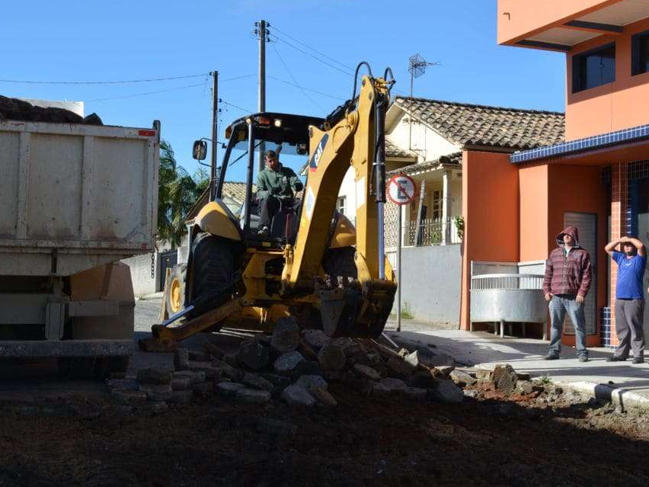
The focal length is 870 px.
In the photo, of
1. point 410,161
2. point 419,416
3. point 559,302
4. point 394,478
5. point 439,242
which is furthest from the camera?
point 410,161

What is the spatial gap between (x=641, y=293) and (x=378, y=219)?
16.0ft

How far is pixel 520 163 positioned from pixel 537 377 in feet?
20.6

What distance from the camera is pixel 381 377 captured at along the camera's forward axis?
8812 mm

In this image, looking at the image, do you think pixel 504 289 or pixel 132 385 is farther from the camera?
pixel 504 289

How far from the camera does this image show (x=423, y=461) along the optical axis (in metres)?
6.06

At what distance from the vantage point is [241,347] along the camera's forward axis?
885 cm

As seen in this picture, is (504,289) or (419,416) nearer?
(419,416)

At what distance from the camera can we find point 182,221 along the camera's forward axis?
3493cm

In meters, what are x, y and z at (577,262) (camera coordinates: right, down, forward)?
(3.26, 0.25, 11.14)

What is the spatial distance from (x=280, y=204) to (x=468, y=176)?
4.62 meters

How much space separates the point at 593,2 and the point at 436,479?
31.7ft

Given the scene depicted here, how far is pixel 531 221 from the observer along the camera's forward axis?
48.9ft

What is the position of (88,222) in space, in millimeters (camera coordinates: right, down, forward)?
(-2029, -184, 7522)

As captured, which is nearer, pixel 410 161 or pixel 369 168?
pixel 369 168

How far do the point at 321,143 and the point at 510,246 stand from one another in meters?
6.73

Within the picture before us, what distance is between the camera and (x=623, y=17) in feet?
44.6

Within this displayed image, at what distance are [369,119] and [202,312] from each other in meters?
4.07

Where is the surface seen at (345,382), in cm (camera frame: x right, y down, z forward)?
(21, 137, 861)

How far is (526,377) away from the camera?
941 centimetres

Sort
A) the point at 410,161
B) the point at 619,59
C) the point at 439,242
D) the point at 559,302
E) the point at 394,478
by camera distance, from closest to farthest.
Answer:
the point at 394,478 → the point at 559,302 → the point at 619,59 → the point at 439,242 → the point at 410,161

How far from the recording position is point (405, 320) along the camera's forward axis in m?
18.0

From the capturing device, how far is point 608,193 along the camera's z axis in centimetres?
1457
